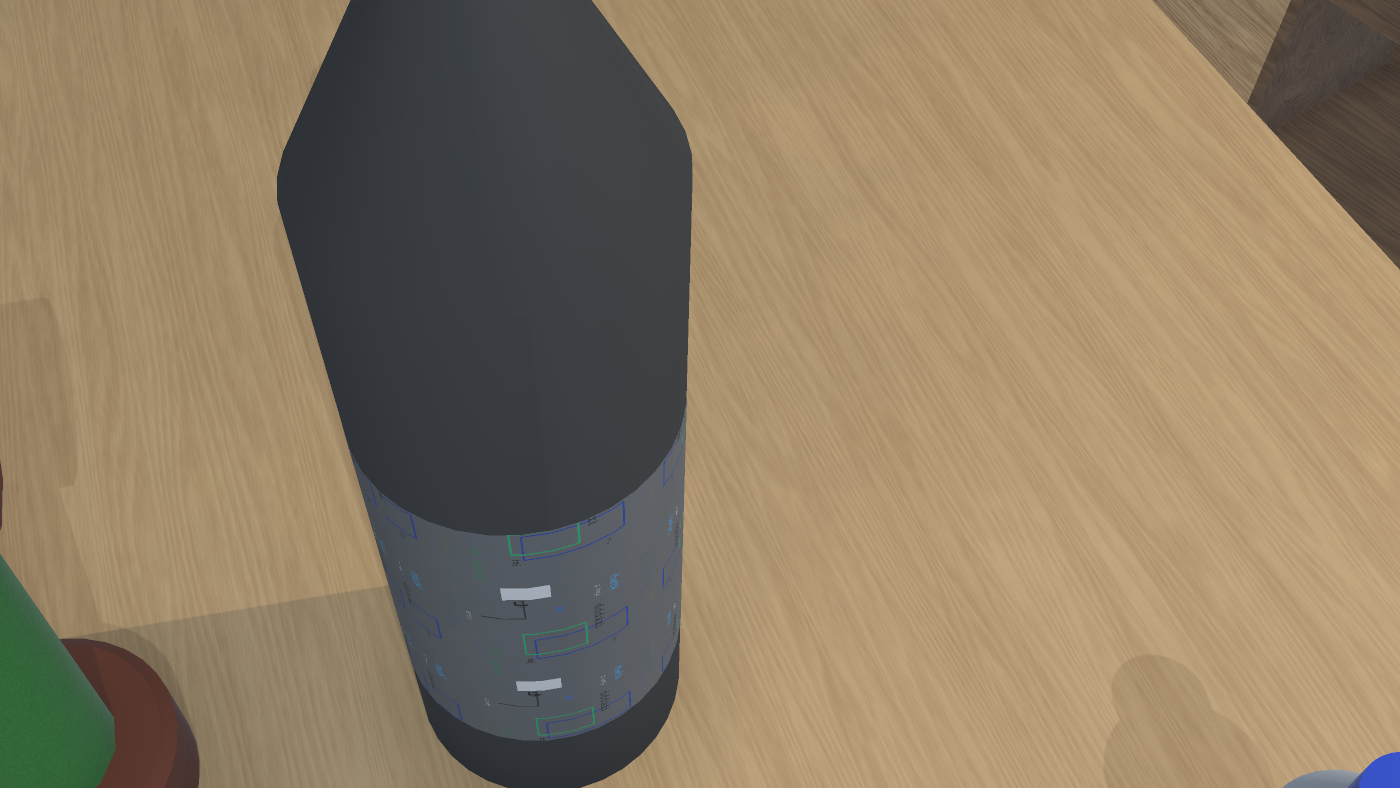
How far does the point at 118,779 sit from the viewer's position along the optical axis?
42.0cm

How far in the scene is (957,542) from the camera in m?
0.52

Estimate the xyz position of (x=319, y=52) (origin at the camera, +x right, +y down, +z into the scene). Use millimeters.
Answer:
(-184, -165, 684)

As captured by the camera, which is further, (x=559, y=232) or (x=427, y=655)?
(x=427, y=655)

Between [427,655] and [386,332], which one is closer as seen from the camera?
[386,332]

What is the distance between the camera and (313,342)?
22.50 inches

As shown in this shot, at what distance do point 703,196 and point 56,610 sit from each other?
0.31m

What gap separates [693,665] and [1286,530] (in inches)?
9.01

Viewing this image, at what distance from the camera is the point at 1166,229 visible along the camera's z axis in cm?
62.3

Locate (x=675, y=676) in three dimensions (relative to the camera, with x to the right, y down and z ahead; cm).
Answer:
(-0.8, 9.3, 46.5)

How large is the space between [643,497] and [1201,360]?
318 mm

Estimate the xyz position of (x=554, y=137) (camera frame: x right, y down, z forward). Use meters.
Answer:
(-0.027, -0.048, 0.265)

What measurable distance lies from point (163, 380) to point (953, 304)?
322 millimetres

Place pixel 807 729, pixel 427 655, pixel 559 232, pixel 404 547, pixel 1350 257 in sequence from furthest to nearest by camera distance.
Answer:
1. pixel 1350 257
2. pixel 807 729
3. pixel 427 655
4. pixel 404 547
5. pixel 559 232

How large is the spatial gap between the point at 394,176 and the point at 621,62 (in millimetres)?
51

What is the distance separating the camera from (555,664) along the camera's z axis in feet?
1.28

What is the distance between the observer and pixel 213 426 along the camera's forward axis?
54.4 cm

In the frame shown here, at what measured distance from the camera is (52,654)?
1.257 ft

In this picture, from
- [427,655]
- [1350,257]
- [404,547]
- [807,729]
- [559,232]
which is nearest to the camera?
[559,232]

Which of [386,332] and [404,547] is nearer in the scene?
[386,332]

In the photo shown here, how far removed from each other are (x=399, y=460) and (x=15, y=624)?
12.2 cm

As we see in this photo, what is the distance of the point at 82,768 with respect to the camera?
40.8 centimetres

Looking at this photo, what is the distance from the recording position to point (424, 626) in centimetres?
38.9
